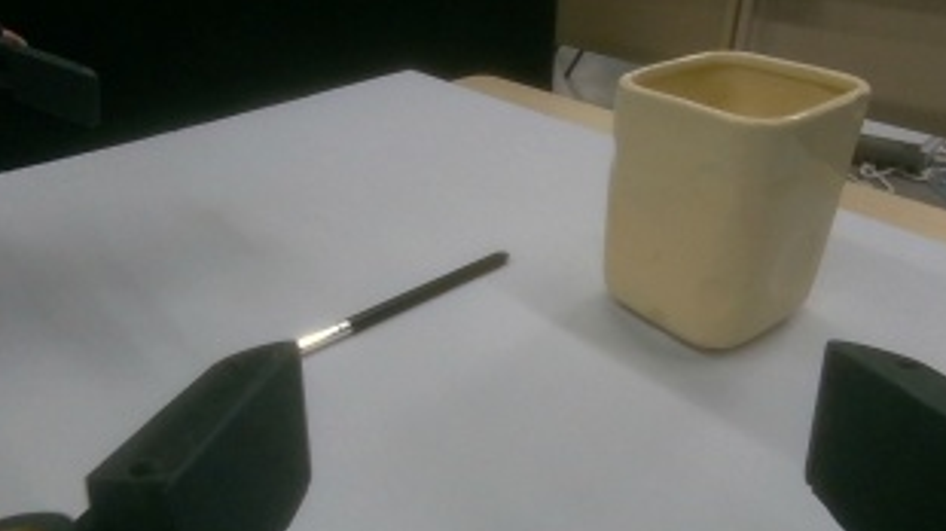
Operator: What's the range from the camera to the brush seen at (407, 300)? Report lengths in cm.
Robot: about 33.9cm
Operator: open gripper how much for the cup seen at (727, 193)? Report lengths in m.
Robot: about 0.097m
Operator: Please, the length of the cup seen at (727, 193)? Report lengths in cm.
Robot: about 13.8cm
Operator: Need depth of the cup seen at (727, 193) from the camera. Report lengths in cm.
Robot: about 25.2cm
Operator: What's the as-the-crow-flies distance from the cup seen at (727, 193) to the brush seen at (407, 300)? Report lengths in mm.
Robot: about 163mm
